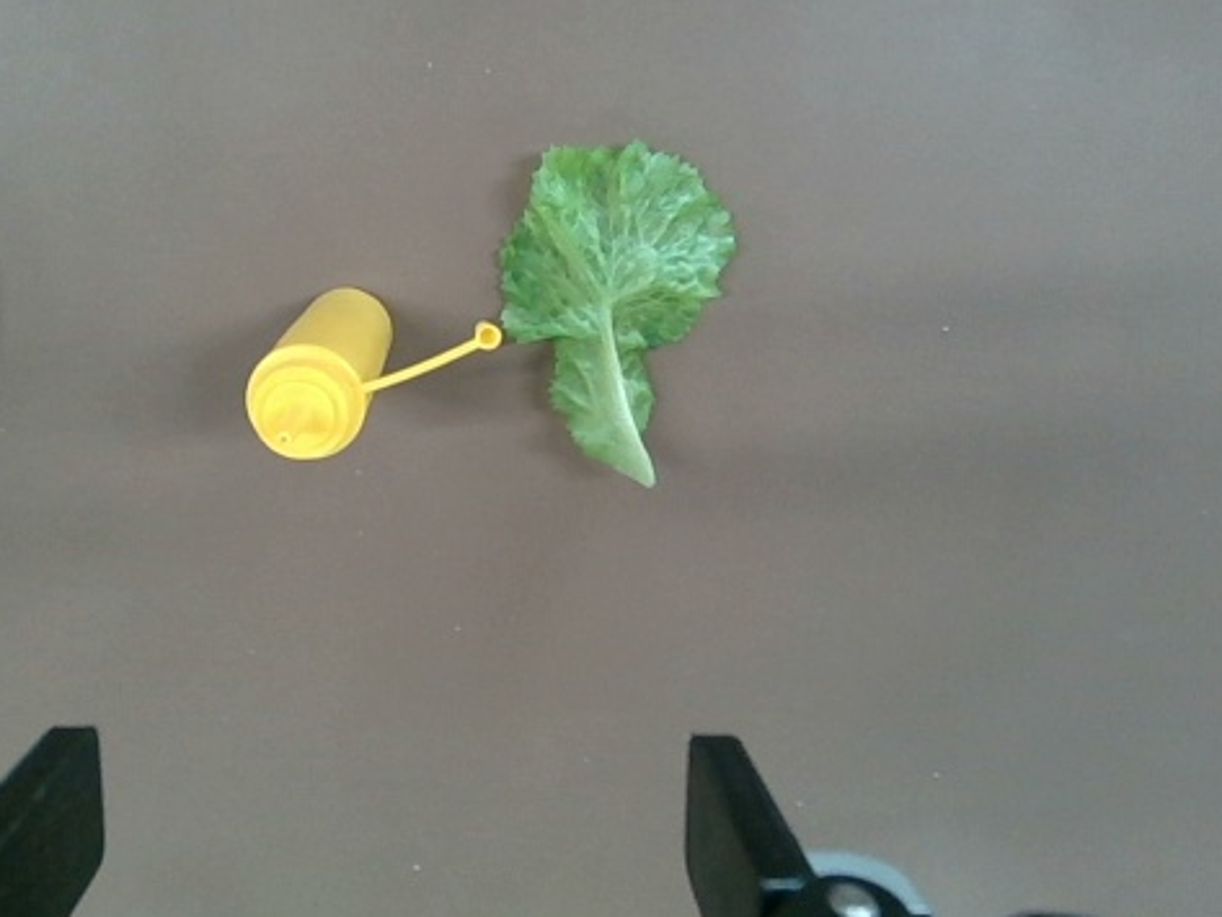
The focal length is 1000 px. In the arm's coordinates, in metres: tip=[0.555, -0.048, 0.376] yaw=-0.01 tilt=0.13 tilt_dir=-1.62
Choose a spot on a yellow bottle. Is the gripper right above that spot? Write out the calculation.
Yellow bottle: at (311, 388)
Where the gripper would land: (441, 361)
Offset right in the picture ≈ -0.048 m
Offset up in the picture ≈ 0.007 m (measured parallel to the ground, though from here the point appears below the landing spot)
Picture right, in the arm's axes = (cos(yaw), sin(yaw)) = (cos(-0.01), sin(-0.01)) = (1.000, -0.010)
Picture up, in the arm's axes = (-sin(yaw), cos(yaw)) = (0.010, 1.000)
Move = offset right × picture right + offset up × picture up = -0.048 × (1.000, -0.010) + 0.007 × (0.010, 1.000) = (-0.048, 0.007) m
Target = tip + move = (0.555, -0.048) + (-0.048, 0.007) = (0.507, -0.041) m
Distance to move = √((-0.048)² + 0.007²) = 0.049 m
Lined up (within 0.02 m)? 0.049 ≥ 0.02, so no
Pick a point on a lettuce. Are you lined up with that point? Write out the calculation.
Lettuce: at (621, 246)
Where the gripper would land: (441, 361)
Offset right in the picture ≈ 0.090 m
Offset up in the picture ≈ 0.046 m
Picture right, in the arm's axes = (cos(yaw), sin(yaw)) = (cos(-0.01), sin(-0.01)) = (1.000, -0.010)
Picture up, in the arm's axes = (-sin(yaw), cos(yaw)) = (0.010, 1.000)
Move = offset right × picture right + offset up × picture up = 0.090 × (1.000, -0.010) + 0.046 × (0.010, 1.000) = (0.090, 0.045) m
Target = tip + move = (0.555, -0.048) + (0.090, 0.045) = (0.645, -0.003) m
Distance to move = √(0.090² + 0.045²) = 0.101 m
Lined up (within 0.02 m)? 0.101 ≥ 0.02, so no
